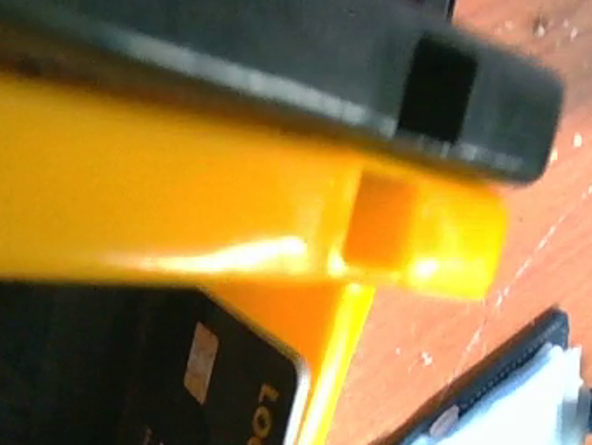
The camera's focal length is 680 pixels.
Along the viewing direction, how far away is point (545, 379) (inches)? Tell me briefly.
Measured from the camera, point (545, 379) is 8.9 inches away.
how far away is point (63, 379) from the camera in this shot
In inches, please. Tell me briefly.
Looking through the camera, point (63, 379) is about 4.6 inches away.
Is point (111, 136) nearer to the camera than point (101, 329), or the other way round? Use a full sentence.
Measured from the camera, the closer of point (101, 329) and point (111, 136) is point (111, 136).
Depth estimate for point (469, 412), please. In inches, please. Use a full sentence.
In this image, the depth of point (469, 412) is roughly 8.2 inches.
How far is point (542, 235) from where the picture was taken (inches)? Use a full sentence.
The distance between the camera and point (542, 235) comes out to 8.8 inches.
